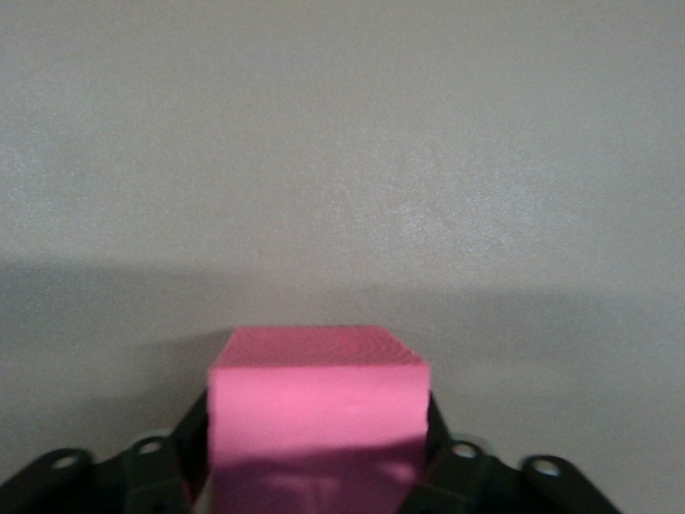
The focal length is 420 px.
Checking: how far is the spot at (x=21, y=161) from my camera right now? 15 centimetres
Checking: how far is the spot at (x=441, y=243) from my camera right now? 18 centimetres
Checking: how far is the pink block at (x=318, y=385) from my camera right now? 11 centimetres
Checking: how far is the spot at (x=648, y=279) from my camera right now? 20 centimetres
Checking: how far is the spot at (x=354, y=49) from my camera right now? 17 centimetres
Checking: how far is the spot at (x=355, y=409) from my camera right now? 11 centimetres
